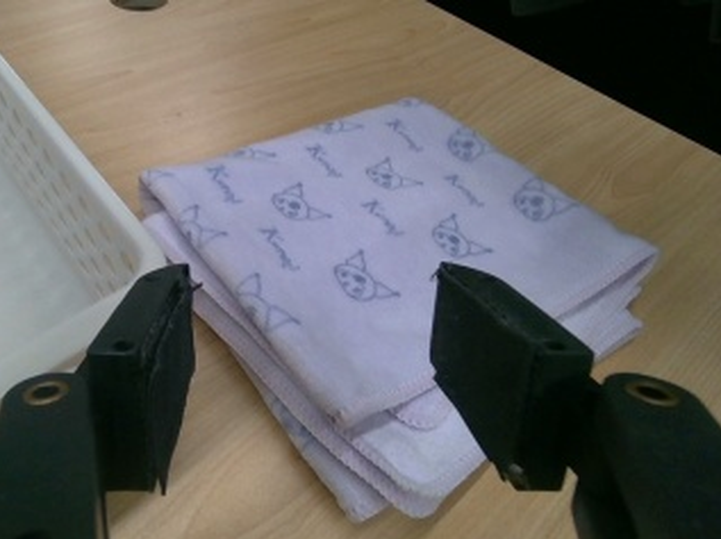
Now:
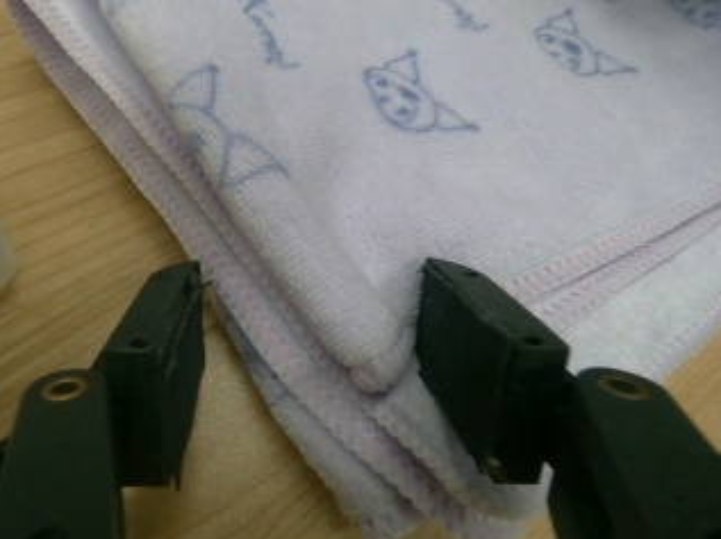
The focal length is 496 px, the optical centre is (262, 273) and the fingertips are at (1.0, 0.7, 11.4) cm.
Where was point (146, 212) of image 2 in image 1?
[230, 362]
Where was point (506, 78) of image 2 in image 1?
[414, 263]
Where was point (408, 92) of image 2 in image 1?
[359, 277]
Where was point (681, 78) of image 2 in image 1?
[520, 254]
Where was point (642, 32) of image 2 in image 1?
[497, 226]
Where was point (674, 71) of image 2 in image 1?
[516, 249]
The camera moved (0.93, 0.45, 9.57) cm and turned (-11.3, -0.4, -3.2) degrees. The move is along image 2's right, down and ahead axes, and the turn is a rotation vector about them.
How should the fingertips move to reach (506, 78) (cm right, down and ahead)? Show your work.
Same point in image 1: (414, 263)
Lens distortion: small
Without the rotation = (414, 263) rotated by (11.3, 0.4, 3.2) degrees = (424, 172)
Parallax in y = 172 - 78 = 94 px
Pixels from centre = 172 - 273 = -101 px
Depth = (focal length * move down - pixels from centre * move ahead) / parallax = (496 * 0.45 - (-101) * 9.57) / 94 = (223.2 - (-966.57)) / 94 = 1189.77 / 94 = 12.7 cm
Right of the camera = (x - centre x) * depth / focal length = (506 - 262) * 12.7 / 496 = 6.2 cm
Down from the camera = (y - centre y) * depth / focal length = (78 - 273) * 12.7 / 496 = -5.0 cm
Offset = (right, down, depth) - fingertips = (6.2, -5.0, 12.7) - (1.0, 0.7, 11.4) = (5.2, -5.7, 1.3) cm
Is that point where the fingertips would close? no
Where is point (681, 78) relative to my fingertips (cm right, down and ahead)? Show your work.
Same point in image 1: (520, 254)
Lens distortion: small
Without the rotation = (520, 254) rotated by (11.3, 0.4, 3.2) degrees = (534, 169)
Parallax in x = 534 - 681 = -147 px
Pixels from centre = 534 - 262 = 272 px
Depth = (focal length * move right - pixels from centre * move ahead) / parallax = (496 * 0.93 - 272 * 9.57) / (-147) = (461.28 - 2603.04) / (-147) = -2141.76 / (-147) = 14.6 cm
Right of the camera: about 12.5 cm
Down from the camera: about -5.8 cm
Offset = (right, down, depth) - fingertips = (12.5, -5.8, 14.6) - (1.0, 0.7, 11.4) = (11.5, -6.5, 3.2) cm
Is that point where the fingertips would close? no
